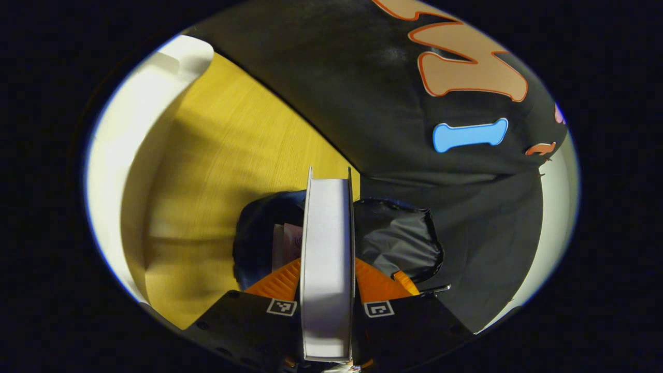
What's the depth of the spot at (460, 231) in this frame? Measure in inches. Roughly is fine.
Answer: 30 inches
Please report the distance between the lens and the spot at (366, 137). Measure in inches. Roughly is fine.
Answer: 18 inches
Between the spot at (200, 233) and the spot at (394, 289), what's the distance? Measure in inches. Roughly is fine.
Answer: 11 inches
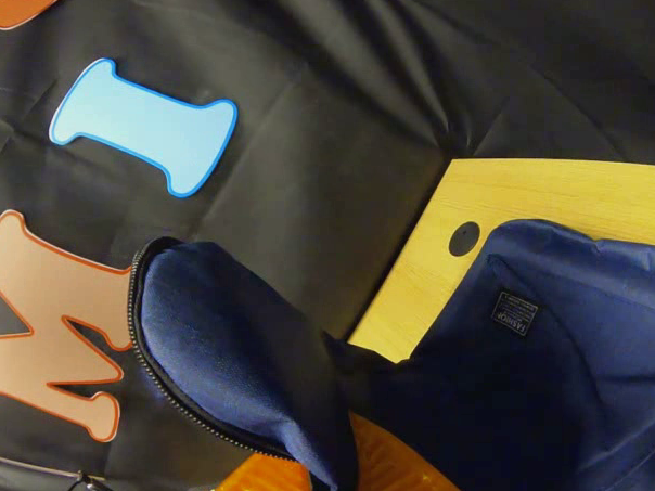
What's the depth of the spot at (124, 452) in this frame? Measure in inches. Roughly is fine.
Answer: 19 inches
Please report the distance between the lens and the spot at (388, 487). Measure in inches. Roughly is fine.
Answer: 3 inches
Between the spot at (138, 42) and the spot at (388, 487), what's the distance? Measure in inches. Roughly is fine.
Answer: 28 inches
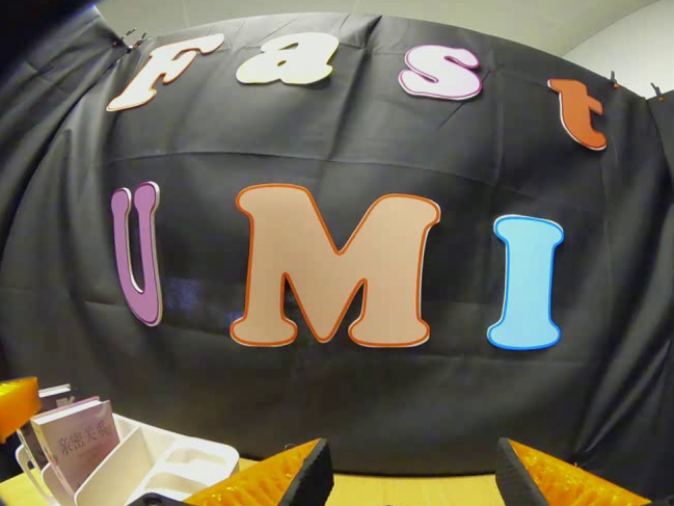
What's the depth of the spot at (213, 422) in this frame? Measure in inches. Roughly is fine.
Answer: 24 inches
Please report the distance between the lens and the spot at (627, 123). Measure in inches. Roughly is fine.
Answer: 27 inches
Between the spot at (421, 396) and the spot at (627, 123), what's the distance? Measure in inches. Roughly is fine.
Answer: 44 inches
